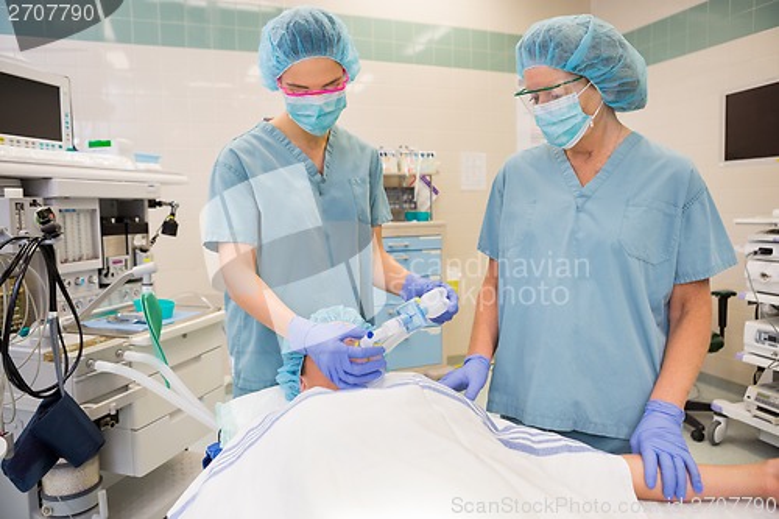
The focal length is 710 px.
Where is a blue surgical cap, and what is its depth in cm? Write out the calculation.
Location: (588, 56)
Edge pixels: (528, 30), (645, 84)
Apparent span = √((645 − 528)² + (84 − 30)²) = 129 px
Actual span ≈ 25.0 cm
Depth = focal length × actual span / apparent span = 710 × 25.0 / 129 = 137.6 cm
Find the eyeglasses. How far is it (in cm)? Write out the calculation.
Location: (315, 92)
Edge pixels: (282, 91), (348, 83)
Apparent span = √((348 − 282)² + (91 − 83)²) = 66 px
Actual span ≈ 13.9 cm
Depth = focal length × actual span / apparent span = 710 × 13.9 / 66 = 149.5 cm
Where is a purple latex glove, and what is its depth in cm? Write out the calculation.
Location: (666, 449)
Edge pixels: (650, 401), (681, 497)
Apparent span = √((681 − 650)² + (497 − 401)²) = 101 px
Actual span ≈ 17.7 cm
Depth = focal length × actual span / apparent span = 710 × 17.7 / 101 = 124.4 cm
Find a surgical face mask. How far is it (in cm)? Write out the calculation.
Location: (564, 120)
Edge pixels: (541, 128), (602, 105)
Apparent span = √((602 − 541)² + (128 − 105)²) = 65 px
Actual span ≈ 12.9 cm
Depth = focal length × actual span / apparent span = 710 × 12.9 / 65 = 140.9 cm
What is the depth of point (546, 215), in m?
1.410
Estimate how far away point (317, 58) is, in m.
1.460
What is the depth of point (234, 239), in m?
1.390
